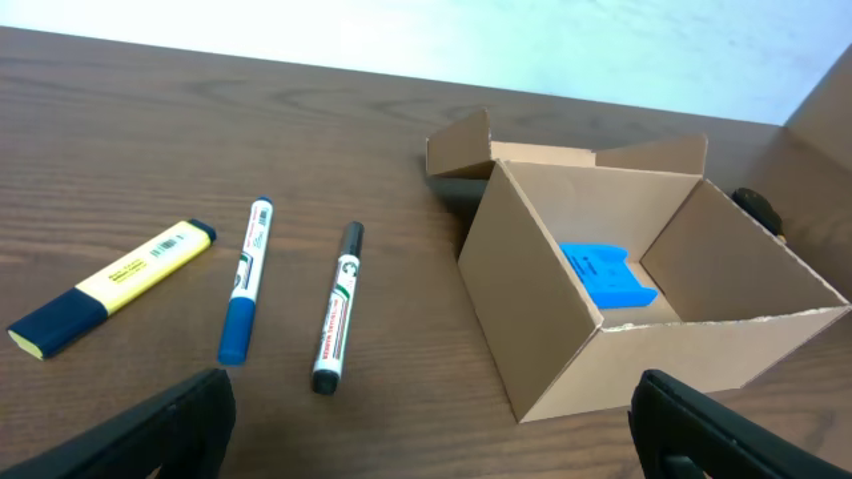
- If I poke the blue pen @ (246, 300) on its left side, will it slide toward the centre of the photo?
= yes
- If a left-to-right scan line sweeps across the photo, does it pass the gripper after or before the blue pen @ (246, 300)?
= after
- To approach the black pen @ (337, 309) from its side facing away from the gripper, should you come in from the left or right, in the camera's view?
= left
